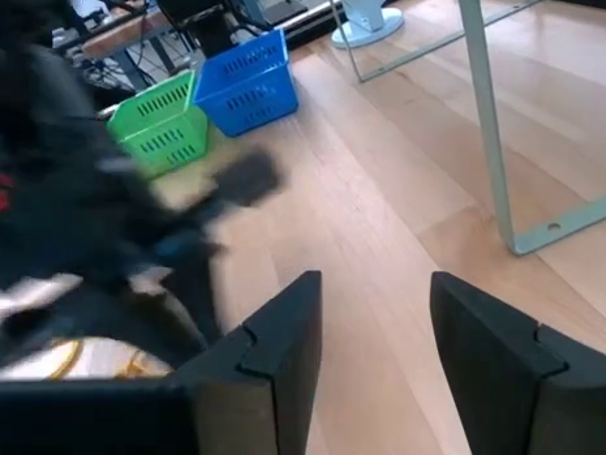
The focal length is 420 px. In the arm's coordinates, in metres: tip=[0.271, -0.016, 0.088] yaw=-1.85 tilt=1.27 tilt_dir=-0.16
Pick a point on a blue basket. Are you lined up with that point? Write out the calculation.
Blue basket: at (244, 95)
Where the gripper would land if it went straight down: (459, 454)
Error right in the picture ≈ -0.145 m
Error up in the picture ≈ 0.361 m
Picture right, in the arm's axes = (cos(yaw), sin(yaw)) = (cos(-1.85), sin(-1.85)) = (-0.276, -0.961)
Picture up, in the arm's axes = (-sin(yaw), cos(yaw)) = (0.961, -0.276)
Move = error right × picture right + error up × picture up = -0.145 × (-0.276, -0.961) + 0.361 × (0.961, -0.276) = (0.387, 0.040) m
Goal = tip + move = (0.271, -0.016) + (0.387, 0.040) = (0.658, 0.024) m
Distance to move = √(0.387² + 0.040²) = 0.389 m
Lined up (within 0.02 m)? 0.389 ≥ 0.02, so no
